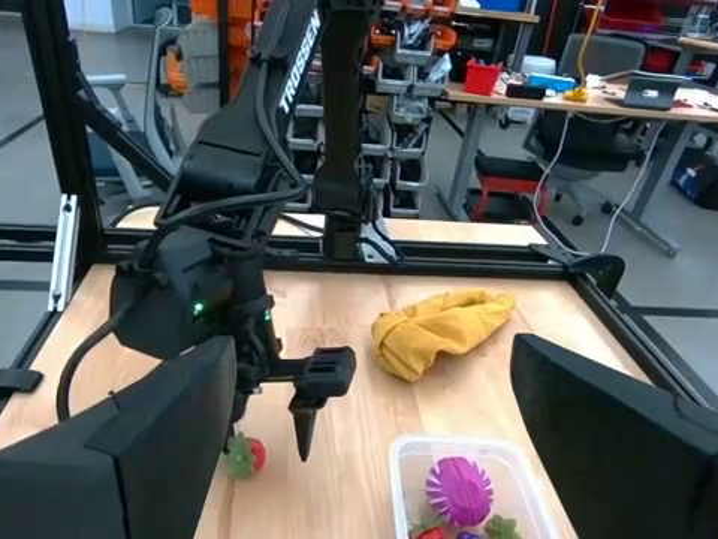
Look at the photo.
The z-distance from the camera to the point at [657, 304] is 234.6 centimetres.
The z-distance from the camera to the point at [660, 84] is 228.2 centimetres.
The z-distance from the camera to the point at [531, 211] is 277.8 centimetres.
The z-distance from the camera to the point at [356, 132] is 57.9 centimetres.
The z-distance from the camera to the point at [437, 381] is 56.3 centimetres.
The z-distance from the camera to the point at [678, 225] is 315.0 centimetres.
